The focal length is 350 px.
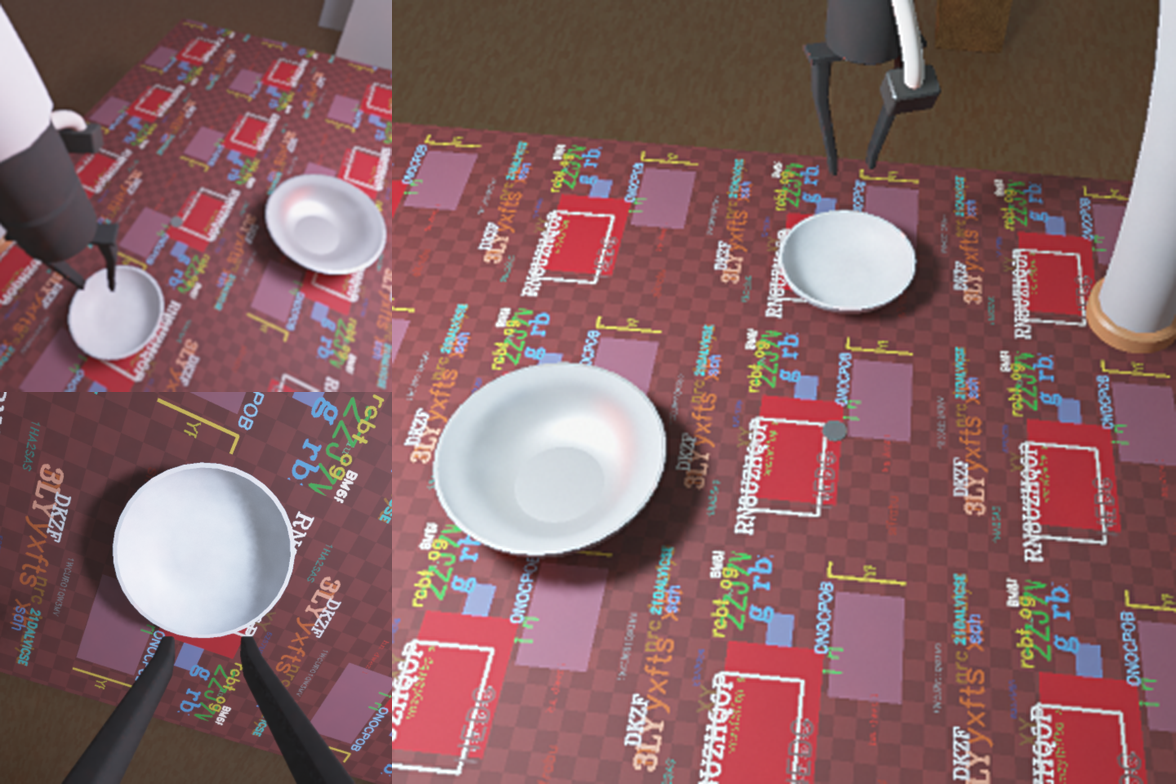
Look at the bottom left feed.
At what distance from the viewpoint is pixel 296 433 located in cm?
25.1

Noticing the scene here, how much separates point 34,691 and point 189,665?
40.06 inches

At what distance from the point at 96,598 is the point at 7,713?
1126 mm

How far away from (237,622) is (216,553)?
59mm

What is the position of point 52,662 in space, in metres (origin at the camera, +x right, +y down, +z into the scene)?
(-0.133, 0.068, 0.326)

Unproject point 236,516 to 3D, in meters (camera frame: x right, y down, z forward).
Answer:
(0.032, -0.056, 0.269)

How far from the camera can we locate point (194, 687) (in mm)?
336

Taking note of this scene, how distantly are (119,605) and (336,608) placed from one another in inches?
7.52

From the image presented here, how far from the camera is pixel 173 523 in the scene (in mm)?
272

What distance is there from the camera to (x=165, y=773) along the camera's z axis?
1298 mm

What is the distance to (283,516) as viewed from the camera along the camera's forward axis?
0.793ft

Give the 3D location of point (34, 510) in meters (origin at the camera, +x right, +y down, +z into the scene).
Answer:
(-0.126, -0.060, 0.273)

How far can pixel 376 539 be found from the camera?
28.0 cm

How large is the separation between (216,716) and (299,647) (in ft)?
0.36

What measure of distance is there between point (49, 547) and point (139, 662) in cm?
12.8

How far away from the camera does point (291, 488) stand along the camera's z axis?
0.27 meters

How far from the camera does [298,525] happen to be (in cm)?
27.6

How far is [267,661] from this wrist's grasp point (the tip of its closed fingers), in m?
0.18

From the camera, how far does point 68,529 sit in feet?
0.91
